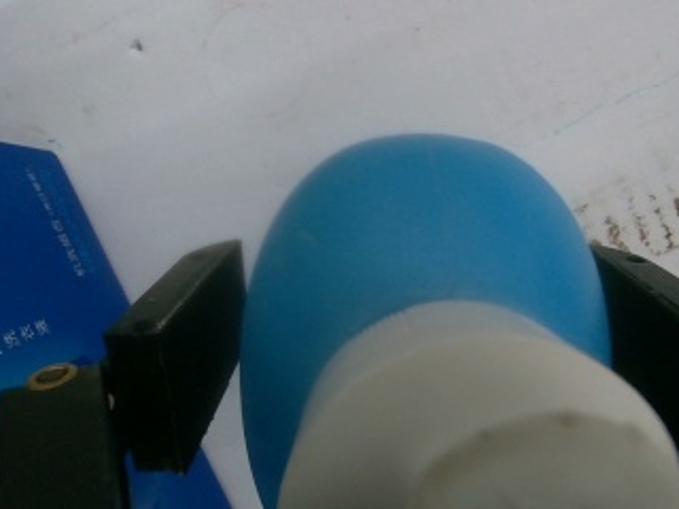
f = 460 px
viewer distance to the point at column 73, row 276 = 19.3 cm.
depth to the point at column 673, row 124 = 20.8 cm.
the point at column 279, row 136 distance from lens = 21.5 cm.
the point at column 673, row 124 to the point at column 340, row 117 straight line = 15.8 cm.
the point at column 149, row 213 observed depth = 22.2 cm.
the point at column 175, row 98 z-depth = 21.5 cm.
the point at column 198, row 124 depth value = 21.6 cm.
